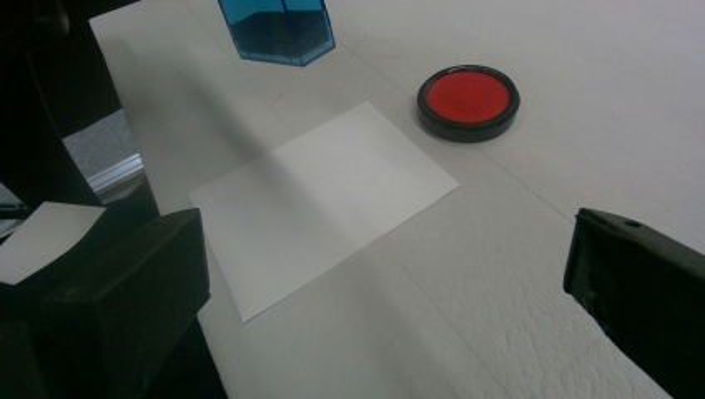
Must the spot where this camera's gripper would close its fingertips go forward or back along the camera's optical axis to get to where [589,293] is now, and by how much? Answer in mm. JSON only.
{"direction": "back", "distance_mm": 29}

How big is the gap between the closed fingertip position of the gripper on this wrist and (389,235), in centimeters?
10.0

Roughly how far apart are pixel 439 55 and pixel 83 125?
1.380m

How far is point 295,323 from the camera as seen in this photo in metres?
0.188

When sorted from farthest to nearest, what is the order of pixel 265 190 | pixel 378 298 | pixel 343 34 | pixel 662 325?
pixel 343 34, pixel 265 190, pixel 378 298, pixel 662 325

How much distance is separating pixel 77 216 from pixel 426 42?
0.328 metres

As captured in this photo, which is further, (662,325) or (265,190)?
(265,190)

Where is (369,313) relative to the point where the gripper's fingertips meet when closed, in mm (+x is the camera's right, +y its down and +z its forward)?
(0, 52, 74)

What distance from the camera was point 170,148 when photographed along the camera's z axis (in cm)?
27.9

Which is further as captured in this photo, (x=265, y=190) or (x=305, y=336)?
(x=265, y=190)

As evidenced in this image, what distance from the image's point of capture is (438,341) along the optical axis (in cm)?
17.4

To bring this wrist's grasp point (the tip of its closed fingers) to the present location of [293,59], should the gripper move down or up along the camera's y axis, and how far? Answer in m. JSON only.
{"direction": "up", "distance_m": 0.065}

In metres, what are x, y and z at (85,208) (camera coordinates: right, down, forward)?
(-0.225, 0.008, 0.303)

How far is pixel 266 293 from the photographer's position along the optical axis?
20.0 centimetres

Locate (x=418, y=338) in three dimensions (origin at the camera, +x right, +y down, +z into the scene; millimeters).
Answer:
(32, 68, 176)

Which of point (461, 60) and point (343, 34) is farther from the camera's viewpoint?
point (343, 34)

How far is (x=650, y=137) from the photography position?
0.743 feet

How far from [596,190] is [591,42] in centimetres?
15.2

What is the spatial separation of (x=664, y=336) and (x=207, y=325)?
0.625 ft

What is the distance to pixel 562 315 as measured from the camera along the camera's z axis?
0.173m

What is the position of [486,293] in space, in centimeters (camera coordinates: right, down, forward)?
(6.9, 4.8, 18.4)

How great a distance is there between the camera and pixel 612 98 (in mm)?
249

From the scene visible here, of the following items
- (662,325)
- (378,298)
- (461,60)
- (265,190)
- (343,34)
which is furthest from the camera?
(343,34)

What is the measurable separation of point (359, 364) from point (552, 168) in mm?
163

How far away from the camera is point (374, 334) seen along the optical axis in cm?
18.0

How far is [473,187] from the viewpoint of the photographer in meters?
0.223

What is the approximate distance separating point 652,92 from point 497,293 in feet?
0.630
